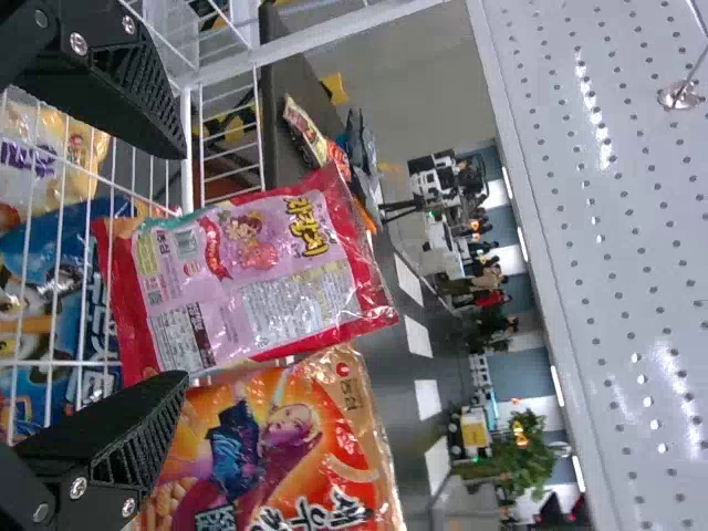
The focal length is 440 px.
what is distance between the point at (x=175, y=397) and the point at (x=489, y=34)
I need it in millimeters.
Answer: 423
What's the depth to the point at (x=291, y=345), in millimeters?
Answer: 380
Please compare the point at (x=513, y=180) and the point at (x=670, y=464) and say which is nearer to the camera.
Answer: point at (x=670, y=464)
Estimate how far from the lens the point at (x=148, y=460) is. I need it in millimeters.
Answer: 138
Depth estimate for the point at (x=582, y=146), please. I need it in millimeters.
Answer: 372
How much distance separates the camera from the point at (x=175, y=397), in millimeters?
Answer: 166
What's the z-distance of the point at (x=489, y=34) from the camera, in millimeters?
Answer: 421
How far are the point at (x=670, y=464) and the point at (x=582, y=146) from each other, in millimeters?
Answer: 252
